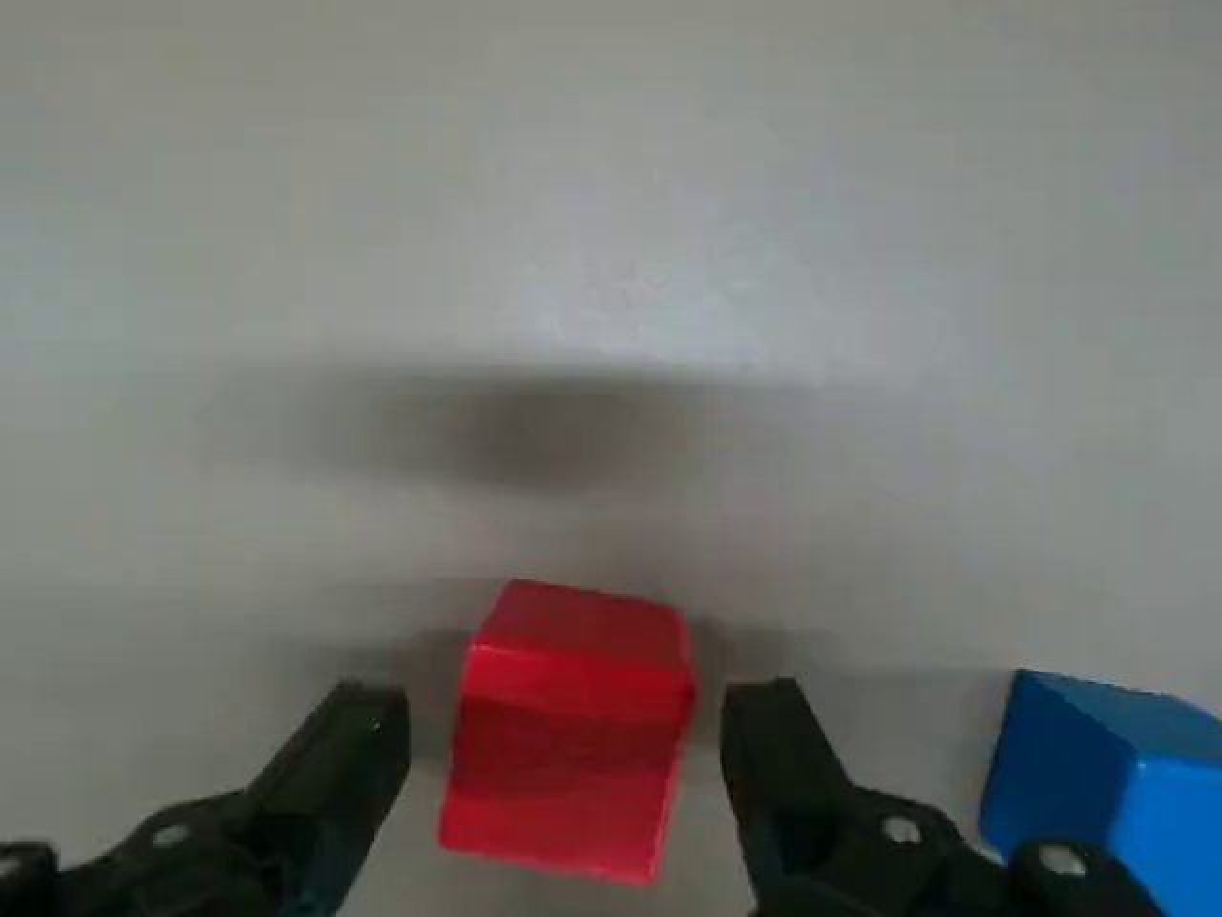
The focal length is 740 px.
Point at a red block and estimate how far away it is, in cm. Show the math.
Pixel: (579, 692)
Endpoints: (545, 866), (596, 594)
Apparent size = sqrt((596 - 545)**2 + (866 - 594)**2) = 277 px
Real size ~ 6.3 cm
Distance = focal length * real size / apparent size = 740 * 6.3 / 277 = 16.8 cm
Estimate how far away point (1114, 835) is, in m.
0.161
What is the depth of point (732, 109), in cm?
18.5
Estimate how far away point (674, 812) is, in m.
0.208
